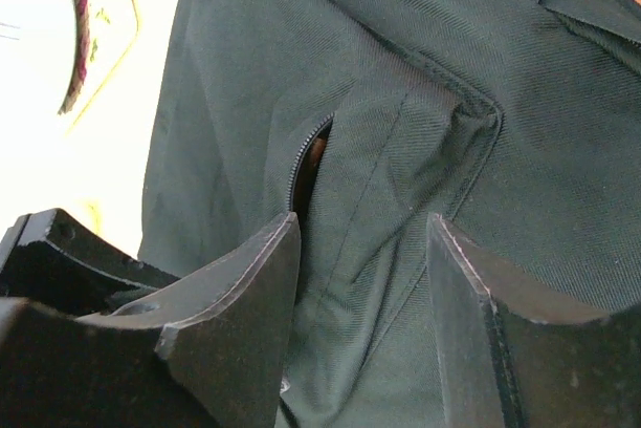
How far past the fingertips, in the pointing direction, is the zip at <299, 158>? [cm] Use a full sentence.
Along the tool axis, the zip at <299, 158> sits beyond the tool tip by 5.9 centimeters.
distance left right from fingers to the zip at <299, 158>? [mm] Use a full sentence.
The lateral shift required before the jaws line up with the zip at <299, 158> is 24 millimeters left.
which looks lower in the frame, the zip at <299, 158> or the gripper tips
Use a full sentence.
In the frame, the gripper tips appear lower than the zip at <299, 158>.
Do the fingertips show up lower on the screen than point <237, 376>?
No.
